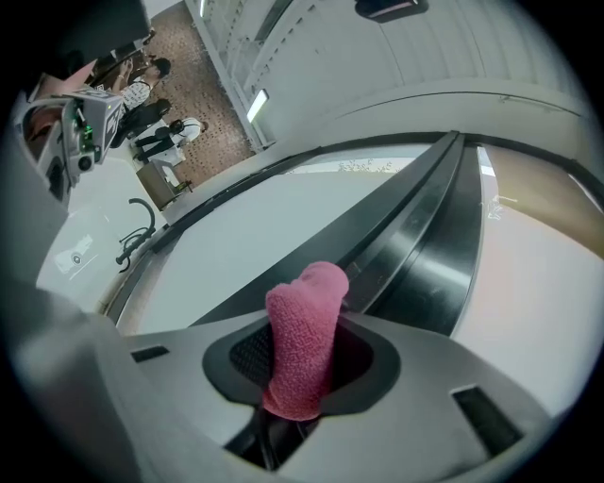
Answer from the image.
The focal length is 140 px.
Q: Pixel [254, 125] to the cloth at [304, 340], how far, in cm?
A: 340.3 centimetres.
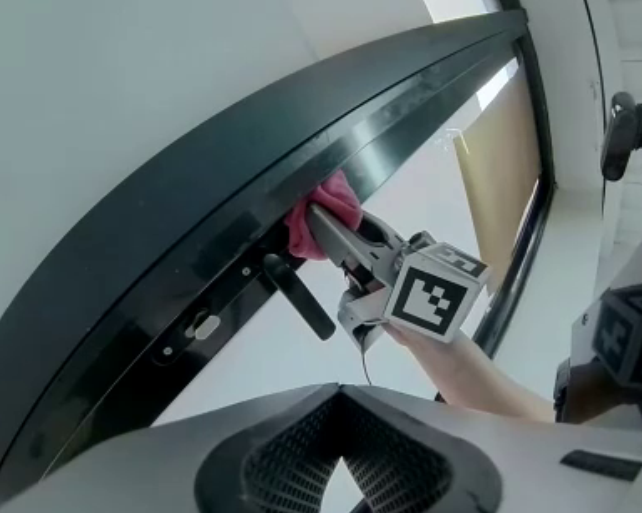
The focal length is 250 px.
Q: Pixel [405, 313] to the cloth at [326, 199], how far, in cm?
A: 14.2 centimetres.
